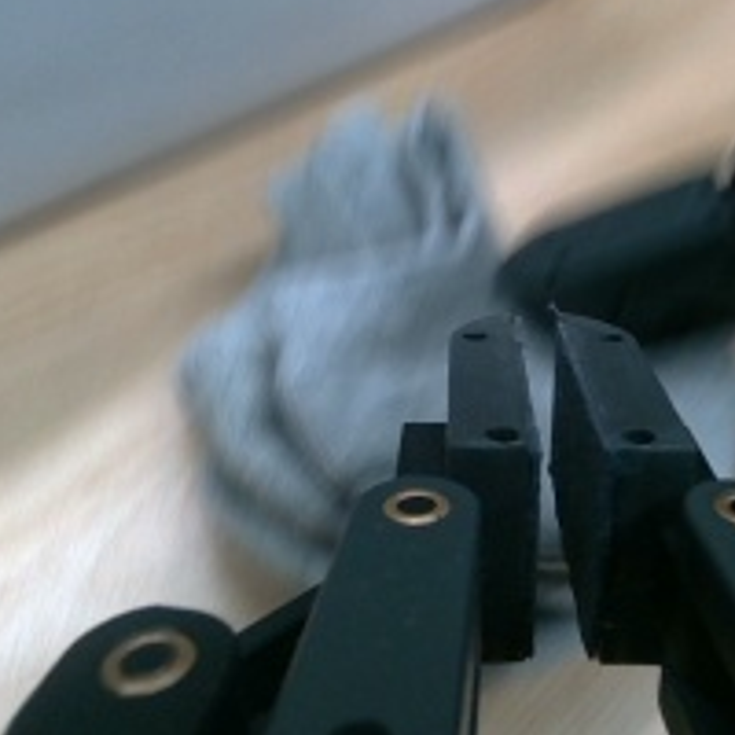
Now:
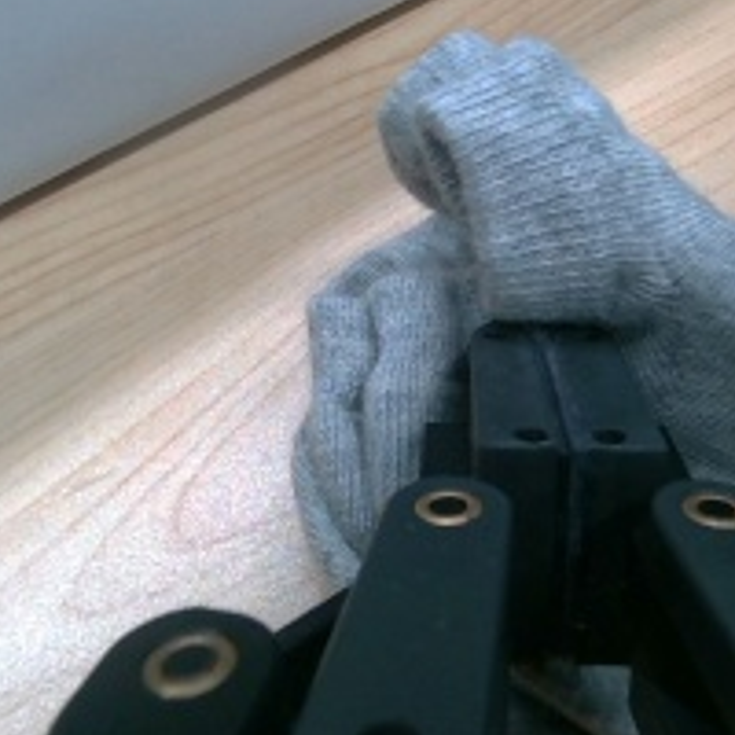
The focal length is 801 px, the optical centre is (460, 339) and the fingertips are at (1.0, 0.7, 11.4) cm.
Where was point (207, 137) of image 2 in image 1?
[196, 185]
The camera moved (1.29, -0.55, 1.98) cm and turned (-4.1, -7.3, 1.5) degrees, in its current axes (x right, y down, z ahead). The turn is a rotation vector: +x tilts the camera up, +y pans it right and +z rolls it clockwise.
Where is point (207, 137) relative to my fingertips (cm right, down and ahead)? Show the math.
Same point in image 1: (196, 185)
Lens distortion: small
With the camera's turn undone = (196, 185) rotated by (4.1, 7.3, -1.5) degrees = (297, 136)
Parallax in x = 297 - 207 = 90 px
Pixels from centre = 297 - 460 = -163 px
Depth = (focal length * move right - pixels from centre * move ahead) / parallax = (801 * 1.29 - (-163) * 1.98) / 90 = (1033.29 - (-322.74)) / 90 = 1356.03 / 90 = 15.1 cm
Right of the camera = (x - centre x) * depth / focal length = (207 - 460) * 15.1 / 801 = -4.8 cm
Down from the camera = (y - centre y) * depth / focal length = (137 - 339) * 15.1 / 801 = -3.8 cm
Offset = (right, down, depth) - fingertips = (-4.8, -3.8, 15.1) - (1.0, 0.7, 11.4) = (-5.8, -4.5, 3.7) cm
Between the fingers? no
